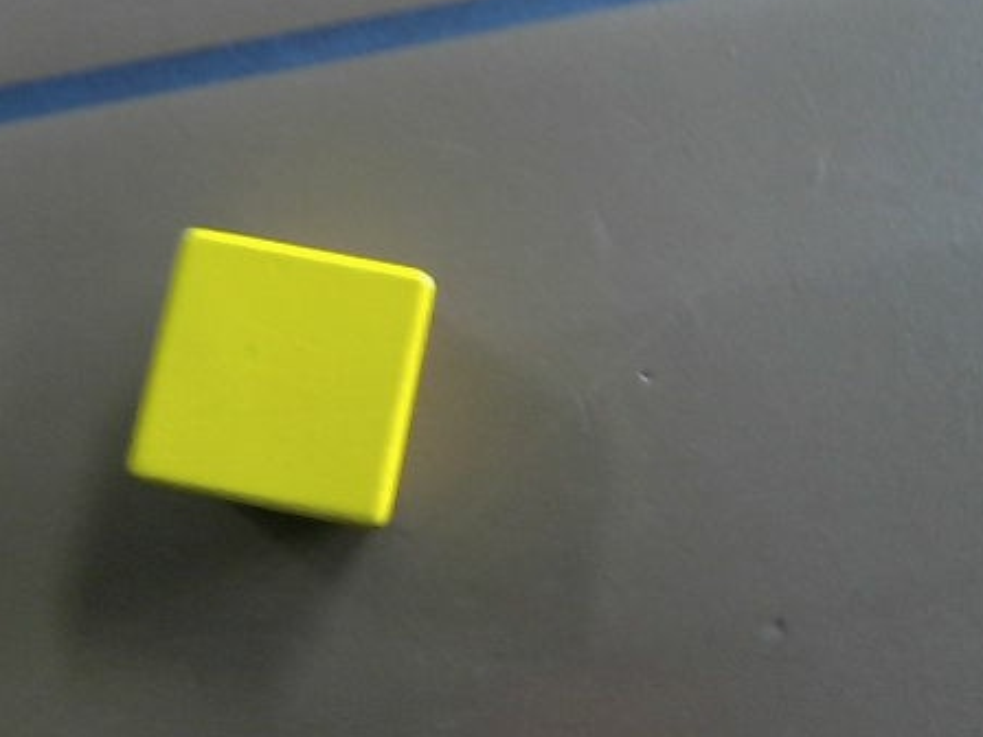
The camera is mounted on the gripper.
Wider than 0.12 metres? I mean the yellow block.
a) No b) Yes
a) No
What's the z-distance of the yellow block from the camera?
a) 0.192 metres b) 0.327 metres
a) 0.192 metres
